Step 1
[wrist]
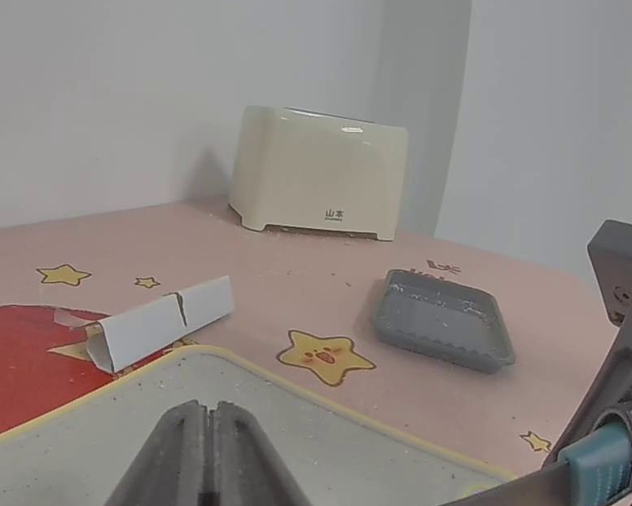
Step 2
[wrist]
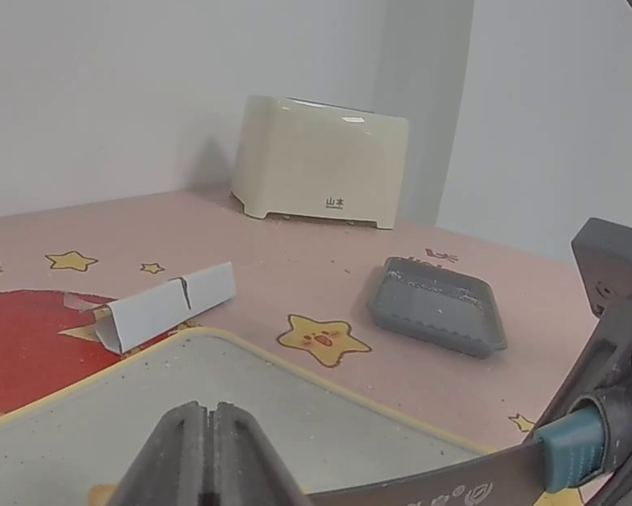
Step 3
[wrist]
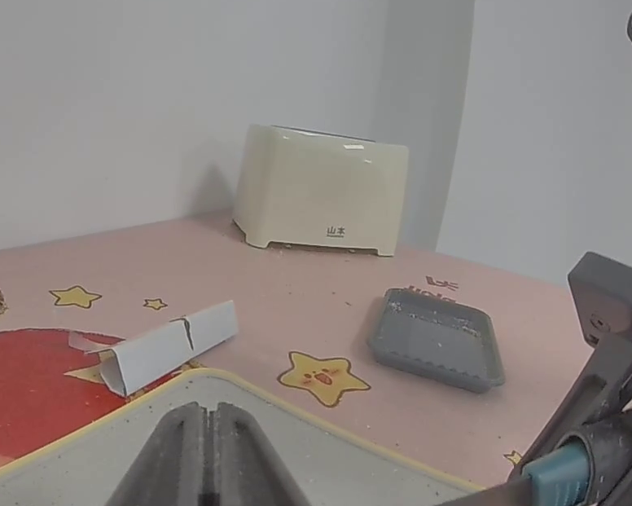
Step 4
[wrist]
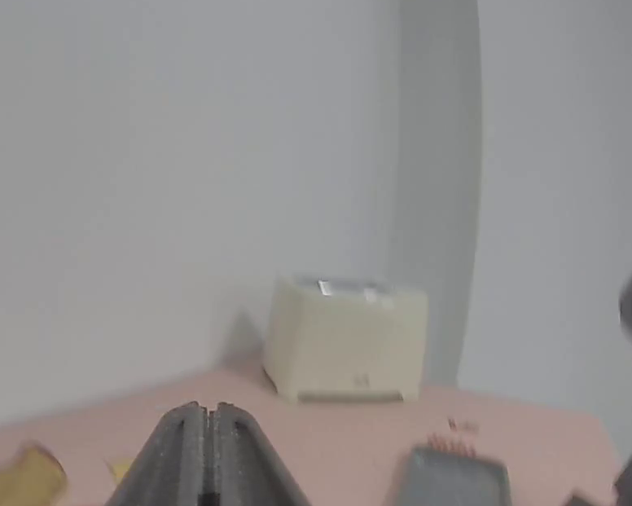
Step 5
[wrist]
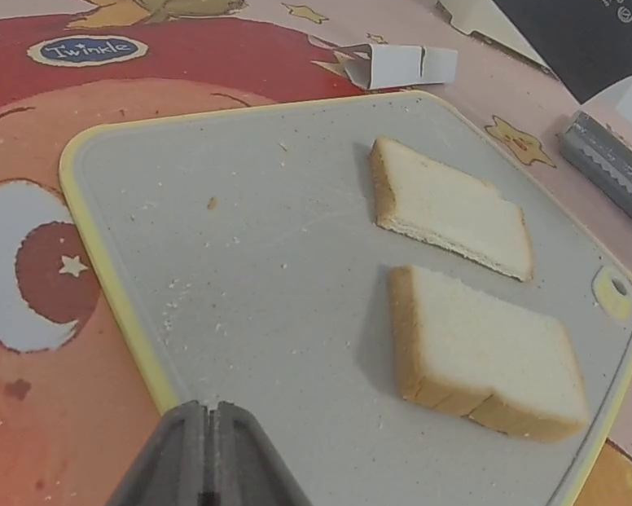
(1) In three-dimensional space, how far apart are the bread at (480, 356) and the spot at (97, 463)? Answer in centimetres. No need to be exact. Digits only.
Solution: 11
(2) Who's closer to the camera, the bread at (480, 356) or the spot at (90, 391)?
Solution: spot at (90, 391)
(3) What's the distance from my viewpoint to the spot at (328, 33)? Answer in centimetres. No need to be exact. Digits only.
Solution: 32
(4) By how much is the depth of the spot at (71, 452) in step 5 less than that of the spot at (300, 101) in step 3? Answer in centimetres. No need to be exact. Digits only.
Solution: 77
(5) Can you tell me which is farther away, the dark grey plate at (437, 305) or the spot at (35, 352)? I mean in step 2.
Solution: dark grey plate at (437, 305)
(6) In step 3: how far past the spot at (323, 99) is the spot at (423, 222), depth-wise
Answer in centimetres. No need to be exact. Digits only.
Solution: 42
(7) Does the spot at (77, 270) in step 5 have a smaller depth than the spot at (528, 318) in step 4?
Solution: Yes.
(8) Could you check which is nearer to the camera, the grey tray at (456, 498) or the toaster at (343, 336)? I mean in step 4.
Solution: grey tray
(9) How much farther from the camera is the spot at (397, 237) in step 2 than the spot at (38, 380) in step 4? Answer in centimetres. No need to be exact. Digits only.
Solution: 23
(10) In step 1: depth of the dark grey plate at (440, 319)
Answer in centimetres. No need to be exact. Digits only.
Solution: 36
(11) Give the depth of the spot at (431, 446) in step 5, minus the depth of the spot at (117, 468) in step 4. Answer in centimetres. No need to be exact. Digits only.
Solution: -22
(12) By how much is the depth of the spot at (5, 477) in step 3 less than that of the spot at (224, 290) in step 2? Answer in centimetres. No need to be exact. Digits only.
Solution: 17
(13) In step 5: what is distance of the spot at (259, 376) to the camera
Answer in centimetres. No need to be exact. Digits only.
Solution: 11
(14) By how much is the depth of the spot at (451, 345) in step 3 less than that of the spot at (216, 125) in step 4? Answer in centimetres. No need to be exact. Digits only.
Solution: 22
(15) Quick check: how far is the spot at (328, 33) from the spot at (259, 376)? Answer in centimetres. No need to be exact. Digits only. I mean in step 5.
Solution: 30
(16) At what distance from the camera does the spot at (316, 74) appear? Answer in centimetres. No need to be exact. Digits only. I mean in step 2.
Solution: 90
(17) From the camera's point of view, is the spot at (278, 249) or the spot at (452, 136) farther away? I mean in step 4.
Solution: spot at (452, 136)
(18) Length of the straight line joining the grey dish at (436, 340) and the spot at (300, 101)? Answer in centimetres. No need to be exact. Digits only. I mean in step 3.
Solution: 63
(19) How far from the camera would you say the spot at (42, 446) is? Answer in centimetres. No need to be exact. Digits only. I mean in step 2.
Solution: 14
